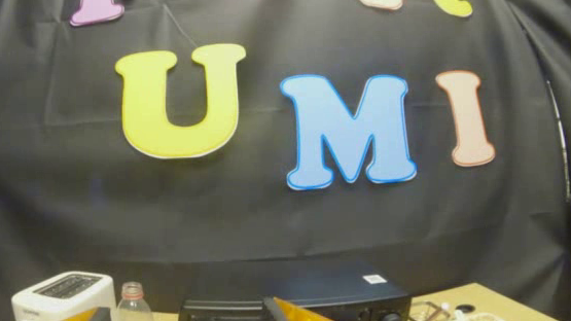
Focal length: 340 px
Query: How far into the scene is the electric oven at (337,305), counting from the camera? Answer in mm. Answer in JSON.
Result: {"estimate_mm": 439}
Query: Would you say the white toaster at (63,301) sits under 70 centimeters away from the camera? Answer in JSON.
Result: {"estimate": true}
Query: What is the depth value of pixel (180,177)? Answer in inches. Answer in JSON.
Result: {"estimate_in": 30}
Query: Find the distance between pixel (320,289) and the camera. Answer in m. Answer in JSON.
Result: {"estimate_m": 0.50}
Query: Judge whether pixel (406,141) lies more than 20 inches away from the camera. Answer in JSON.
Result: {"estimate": true}
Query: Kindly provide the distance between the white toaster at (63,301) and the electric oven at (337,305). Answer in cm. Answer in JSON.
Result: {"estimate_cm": 44}
